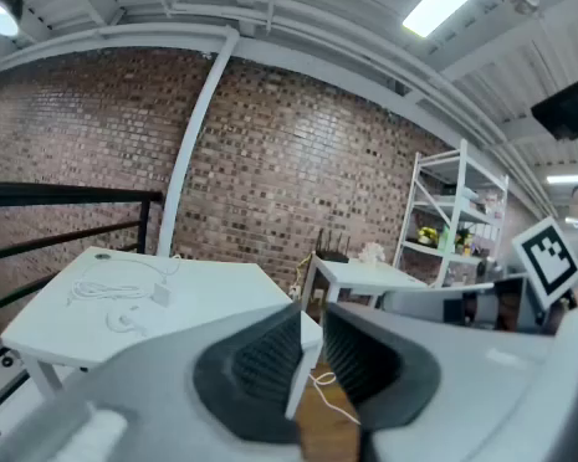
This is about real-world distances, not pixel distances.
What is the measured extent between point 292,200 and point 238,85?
1.132m

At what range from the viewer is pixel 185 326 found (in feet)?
1.366

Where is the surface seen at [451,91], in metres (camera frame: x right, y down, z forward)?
(1.504, -1.274, 1.086)

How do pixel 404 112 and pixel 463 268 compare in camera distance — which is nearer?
pixel 404 112

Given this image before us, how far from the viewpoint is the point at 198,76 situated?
1250mm

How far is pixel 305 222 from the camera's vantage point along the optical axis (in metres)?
1.582

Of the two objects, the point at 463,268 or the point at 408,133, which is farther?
the point at 463,268

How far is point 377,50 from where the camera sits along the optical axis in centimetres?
105.1

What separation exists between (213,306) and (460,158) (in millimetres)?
1881

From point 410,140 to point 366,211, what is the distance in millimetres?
963

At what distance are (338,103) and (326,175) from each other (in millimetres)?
716

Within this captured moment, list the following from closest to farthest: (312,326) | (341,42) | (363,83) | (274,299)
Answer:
(312,326), (274,299), (341,42), (363,83)

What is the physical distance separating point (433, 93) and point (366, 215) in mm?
1415

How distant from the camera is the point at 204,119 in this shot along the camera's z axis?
133.6cm

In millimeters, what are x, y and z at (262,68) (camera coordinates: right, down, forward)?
(-259, -1441, 1321)

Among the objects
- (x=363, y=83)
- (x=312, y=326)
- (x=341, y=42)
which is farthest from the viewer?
(x=363, y=83)

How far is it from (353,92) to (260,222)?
1525 millimetres

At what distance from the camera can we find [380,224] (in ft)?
5.551

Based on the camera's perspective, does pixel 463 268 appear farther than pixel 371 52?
Yes

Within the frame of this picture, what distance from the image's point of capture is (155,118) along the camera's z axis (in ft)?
4.148

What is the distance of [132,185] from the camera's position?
1324 millimetres

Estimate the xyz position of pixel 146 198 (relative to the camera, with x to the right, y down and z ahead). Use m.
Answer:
(-1.033, -0.216, 1.170)

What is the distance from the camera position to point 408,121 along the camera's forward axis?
1584mm
